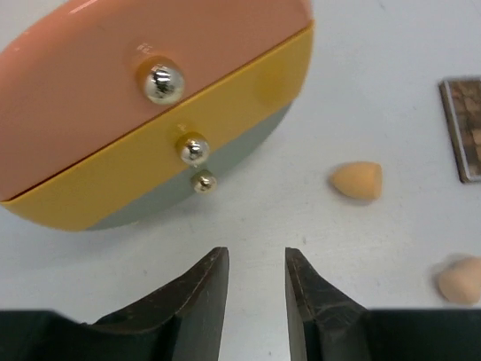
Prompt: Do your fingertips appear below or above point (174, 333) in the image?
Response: Above.

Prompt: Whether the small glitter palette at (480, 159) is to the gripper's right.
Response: Yes.

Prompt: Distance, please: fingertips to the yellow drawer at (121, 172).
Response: 12.4cm.

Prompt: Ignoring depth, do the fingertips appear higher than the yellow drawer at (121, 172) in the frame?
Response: No.

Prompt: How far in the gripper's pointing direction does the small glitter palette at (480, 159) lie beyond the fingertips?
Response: 22.1cm.

